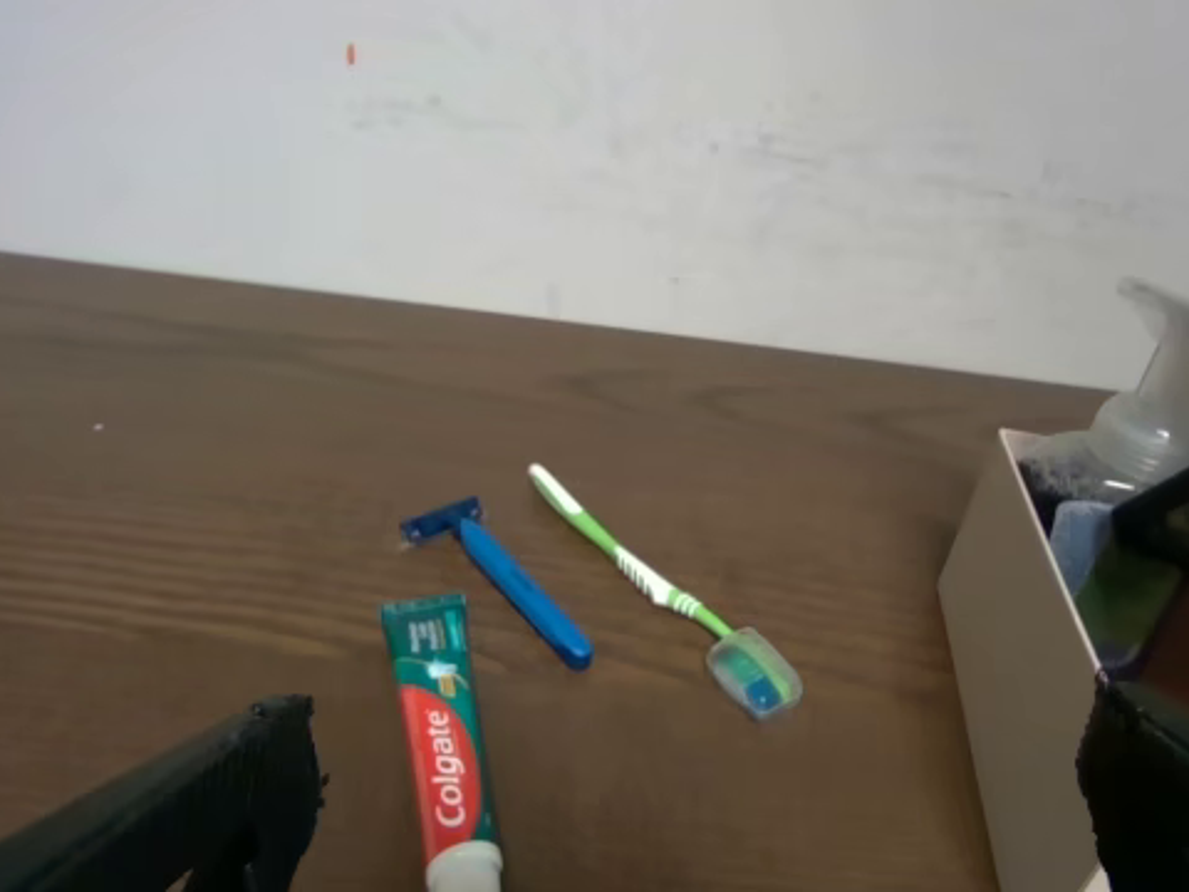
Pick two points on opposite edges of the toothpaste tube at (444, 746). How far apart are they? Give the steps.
Actual size ≈ 2.3 cm
Edges: (408, 751), (482, 741)
Size in the image = √((482 − 408)² + (751 − 741)²) = 75 px
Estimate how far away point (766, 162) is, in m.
0.56
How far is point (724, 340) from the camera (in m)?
0.63
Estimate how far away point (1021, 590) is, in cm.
30.5
